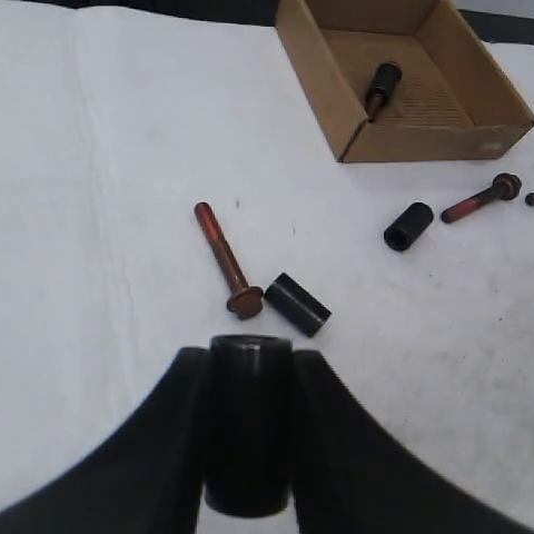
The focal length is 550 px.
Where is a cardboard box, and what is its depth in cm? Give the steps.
Position in the image: (456, 108)
Opposite edges: (300, 81), (508, 81)
Apparent size = 508 - 300 = 208 px
Actual size ≈ 16.2 cm
Distance from the camera = focal length × actual size / apparent size = 550 × 16.2 / 208 = 42.8 cm
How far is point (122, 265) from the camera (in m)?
0.283
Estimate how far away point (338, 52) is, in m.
0.453
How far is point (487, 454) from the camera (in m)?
0.281
